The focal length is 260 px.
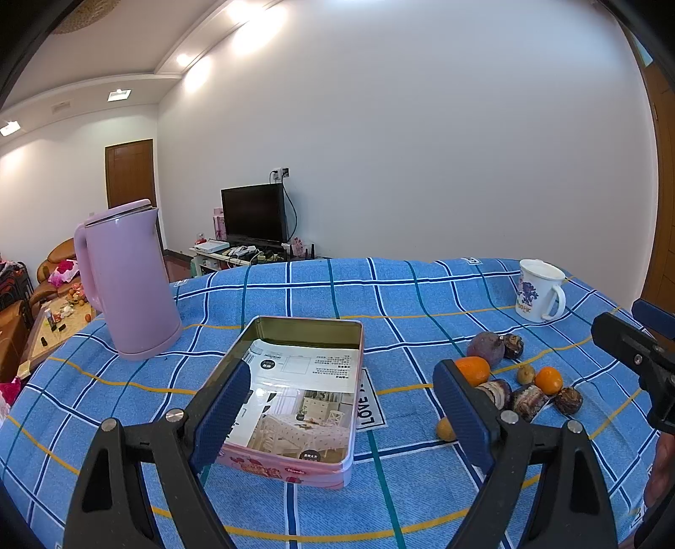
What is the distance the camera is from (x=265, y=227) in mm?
1908

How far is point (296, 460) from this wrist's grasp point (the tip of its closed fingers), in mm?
93

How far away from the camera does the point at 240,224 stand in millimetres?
2062

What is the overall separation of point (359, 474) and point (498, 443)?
0.164 metres

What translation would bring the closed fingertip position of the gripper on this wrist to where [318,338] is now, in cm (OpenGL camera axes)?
(-3.0, -2.9, -21.7)

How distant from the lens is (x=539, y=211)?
996mm

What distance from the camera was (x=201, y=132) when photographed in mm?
2208

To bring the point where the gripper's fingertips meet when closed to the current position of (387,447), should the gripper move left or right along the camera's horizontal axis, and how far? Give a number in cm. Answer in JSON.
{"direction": "right", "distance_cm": 4.3}

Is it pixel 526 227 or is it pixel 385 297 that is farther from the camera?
pixel 526 227

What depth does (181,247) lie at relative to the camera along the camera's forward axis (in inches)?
128.21

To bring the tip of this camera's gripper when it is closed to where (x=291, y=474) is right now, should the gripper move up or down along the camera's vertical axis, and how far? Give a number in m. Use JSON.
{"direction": "down", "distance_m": 0.109}

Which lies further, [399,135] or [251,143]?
[251,143]

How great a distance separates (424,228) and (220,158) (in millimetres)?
2090

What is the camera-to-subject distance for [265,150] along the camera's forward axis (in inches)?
71.42

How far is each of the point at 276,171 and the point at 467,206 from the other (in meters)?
1.396

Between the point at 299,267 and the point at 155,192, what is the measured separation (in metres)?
4.373

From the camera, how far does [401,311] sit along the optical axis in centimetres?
43.6

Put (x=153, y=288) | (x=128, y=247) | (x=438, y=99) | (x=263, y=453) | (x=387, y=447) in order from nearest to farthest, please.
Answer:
(x=263, y=453) < (x=387, y=447) < (x=128, y=247) < (x=153, y=288) < (x=438, y=99)

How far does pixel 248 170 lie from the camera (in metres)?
1.994

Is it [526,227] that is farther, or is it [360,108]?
[360,108]

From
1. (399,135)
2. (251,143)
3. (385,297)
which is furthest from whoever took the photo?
(251,143)

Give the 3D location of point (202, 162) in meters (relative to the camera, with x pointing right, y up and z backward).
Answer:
(-1.543, 1.435, -2.341)

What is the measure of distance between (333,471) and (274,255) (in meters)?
1.724

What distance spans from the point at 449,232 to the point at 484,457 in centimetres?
143.1

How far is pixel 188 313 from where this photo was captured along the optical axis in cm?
42.3

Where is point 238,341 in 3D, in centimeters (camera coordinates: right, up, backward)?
(-12.3, -6.0, -29.1)

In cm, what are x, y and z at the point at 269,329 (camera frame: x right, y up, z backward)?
(-10.0, -5.4, -35.3)
